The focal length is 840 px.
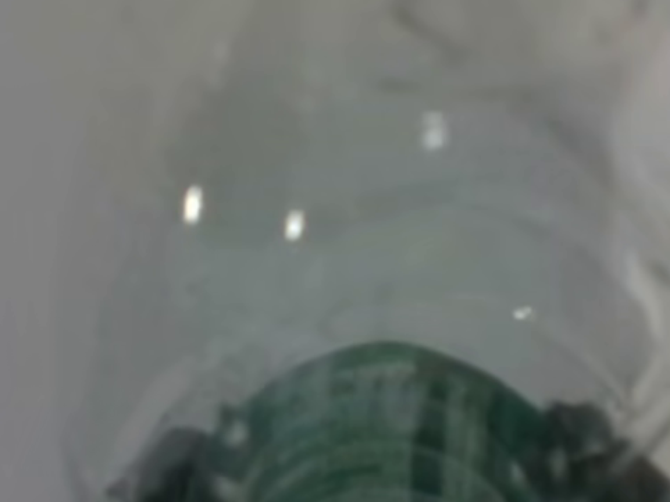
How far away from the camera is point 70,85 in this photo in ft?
0.943

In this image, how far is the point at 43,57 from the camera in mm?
282

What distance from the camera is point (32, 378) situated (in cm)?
31.8

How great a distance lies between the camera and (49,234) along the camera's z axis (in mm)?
302

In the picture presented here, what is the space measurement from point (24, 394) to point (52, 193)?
79 mm

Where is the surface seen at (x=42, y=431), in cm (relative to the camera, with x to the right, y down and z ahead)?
(-11.2, 6.9, 32.6)

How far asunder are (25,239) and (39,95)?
0.051 meters

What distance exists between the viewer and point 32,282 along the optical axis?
1.007 ft

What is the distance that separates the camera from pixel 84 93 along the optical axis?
290mm

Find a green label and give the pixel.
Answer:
(381, 456)

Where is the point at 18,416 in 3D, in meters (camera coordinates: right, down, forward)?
(-0.119, 0.062, 0.322)

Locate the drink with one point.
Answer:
(395,262)

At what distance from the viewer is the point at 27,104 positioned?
285mm

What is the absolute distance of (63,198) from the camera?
0.299 meters
